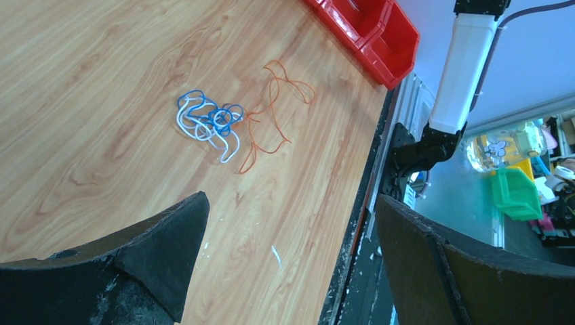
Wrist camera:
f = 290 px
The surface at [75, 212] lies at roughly 29.6 centimetres from the camera.
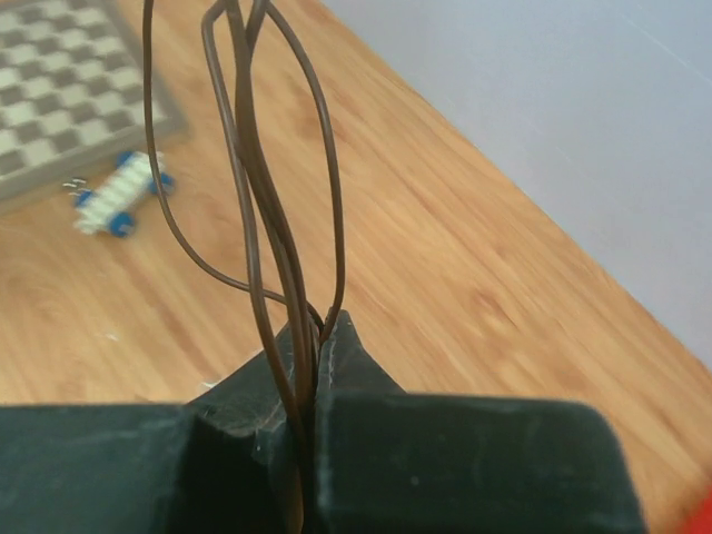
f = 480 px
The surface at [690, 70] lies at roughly 40.3 centimetres from the camera.
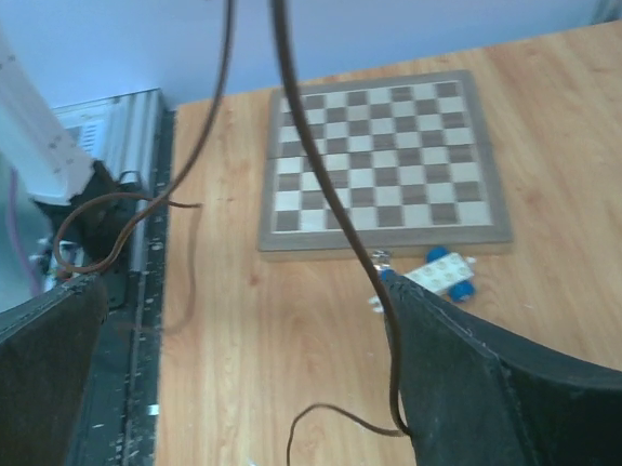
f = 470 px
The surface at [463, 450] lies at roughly 9.4 centimetres from the camera.
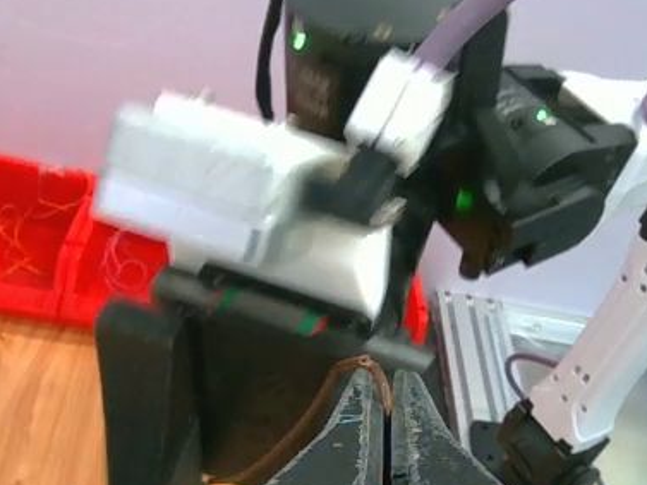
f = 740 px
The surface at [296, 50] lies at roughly 22.1 centimetres from the camera.
